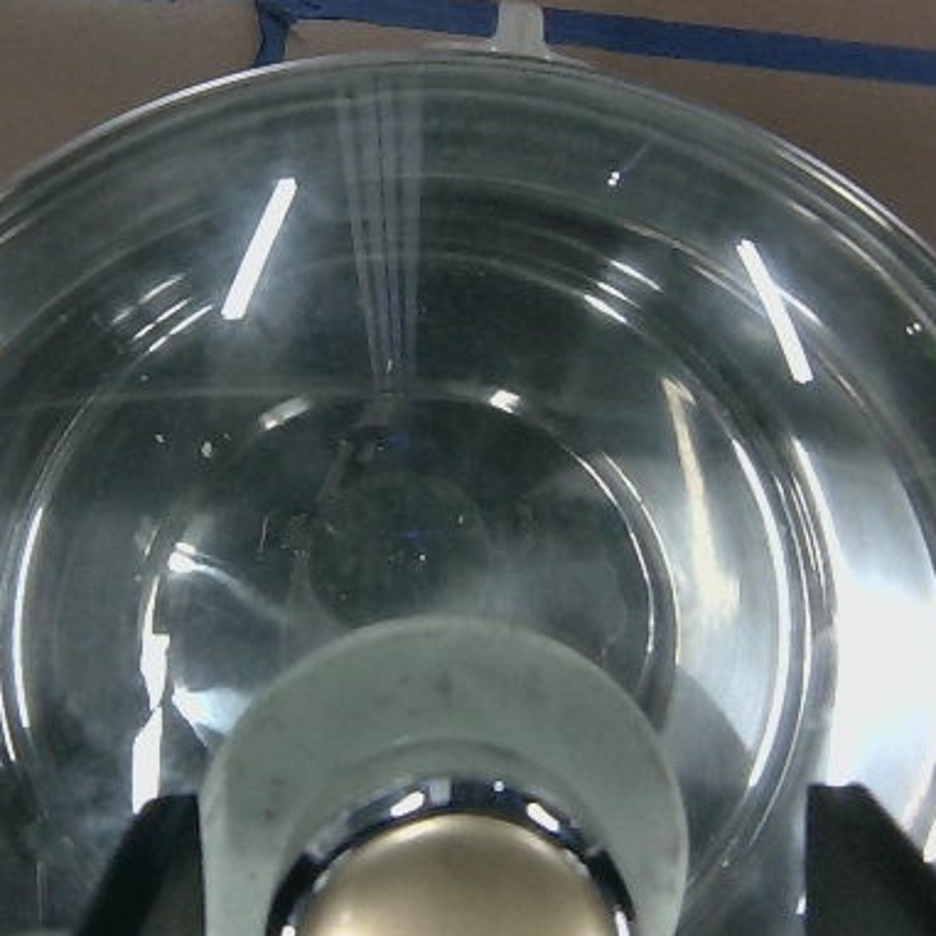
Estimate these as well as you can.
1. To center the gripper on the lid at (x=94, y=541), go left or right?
left
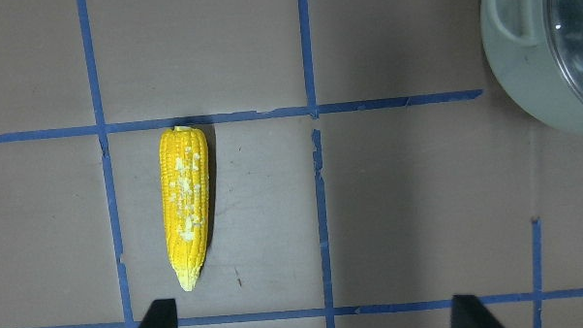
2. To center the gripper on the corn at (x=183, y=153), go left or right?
left
